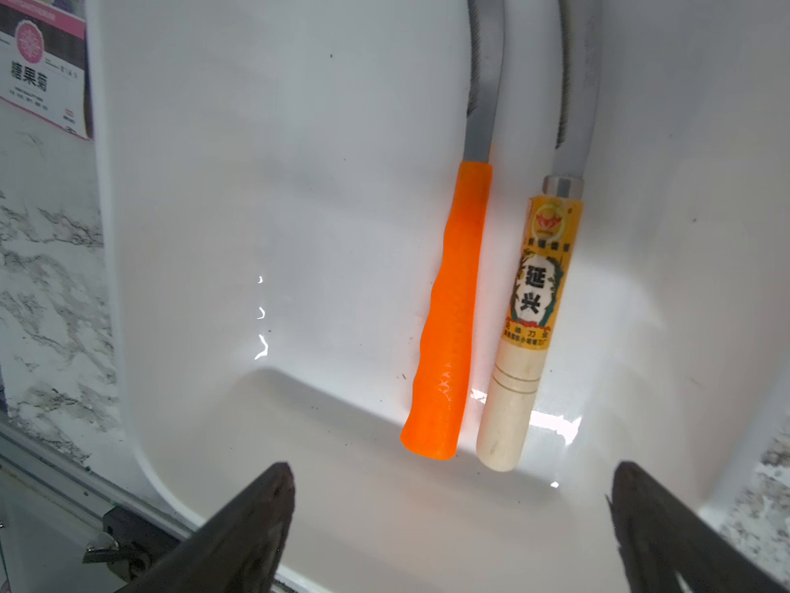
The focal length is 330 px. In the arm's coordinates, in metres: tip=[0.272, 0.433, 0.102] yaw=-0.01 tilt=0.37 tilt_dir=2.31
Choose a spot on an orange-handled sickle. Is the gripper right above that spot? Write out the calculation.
Orange-handled sickle: at (440, 384)
Where the gripper would land: (487, 363)
Gap right in the picture ≈ -0.023 m
Gap up in the picture ≈ -0.008 m
Picture right, in the arm's axes = (cos(yaw), sin(yaw)) = (cos(-0.01), sin(-0.01)) = (1.000, -0.010)
Picture up, in the arm's axes = (-sin(yaw), cos(yaw)) = (0.010, 1.000)
Move = gap right · picture right + gap up · picture up = -0.023 · (1.000, -0.010) + (-0.008) · (0.010, 1.000) = (-0.023, -0.008) m
New position = tip + move = (0.272, 0.433) + (-0.023, -0.008) = (0.249, 0.425) m
Distance to move = √((-0.023)² + (-0.008)²) = 0.024 m
Lined up (within 0.02 m)? 0.024 ≥ 0.02, so no
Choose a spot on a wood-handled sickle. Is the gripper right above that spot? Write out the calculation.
Wood-handled sickle: at (555, 208)
Where the gripper would land: (487, 363)
Gap right in the picture ≈ 0.028 m
Gap up in the picture ≈ 0.074 m
Picture right, in the arm's axes = (cos(yaw), sin(yaw)) = (cos(-0.01), sin(-0.01)) = (1.000, -0.010)
Picture up, in the arm's axes = (-sin(yaw), cos(yaw)) = (0.010, 1.000)
Move = gap right · picture right + gap up · picture up = 0.028 · (1.000, -0.010) + 0.074 · (0.010, 1.000) = (0.029, 0.074) m
New position = tip + move = (0.272, 0.433) + (0.029, 0.074) = (0.301, 0.507) m
Distance to move = √(0.029² + 0.074²) = 0.079 m
Lined up (within 0.02 m)? 0.079 ≥ 0.02, so no
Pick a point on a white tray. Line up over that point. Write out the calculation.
White tray: at (282, 116)
Where the gripper would land: (487, 363)
Gap right in the picture ≈ -0.112 m
Gap up in the picture ≈ 0.120 m
Picture right, in the arm's axes = (cos(yaw), sin(yaw)) = (cos(-0.01), sin(-0.01)) = (1.000, -0.010)
Picture up, in the arm's axes = (-sin(yaw), cos(yaw)) = (0.010, 1.000)
Move = gap right · picture right + gap up · picture up = -0.112 · (1.000, -0.010) + 0.120 · (0.010, 1.000) = (-0.111, 0.121) m
New position = tip + move = (0.272, 0.433) + (-0.111, 0.121) = (0.161, 0.554) m
Distance to move = √((-0.111)² + 0.121²) = 0.164 m
Lined up before the move (within 0.02 m)? 0.164 ≥ 0.02, so no
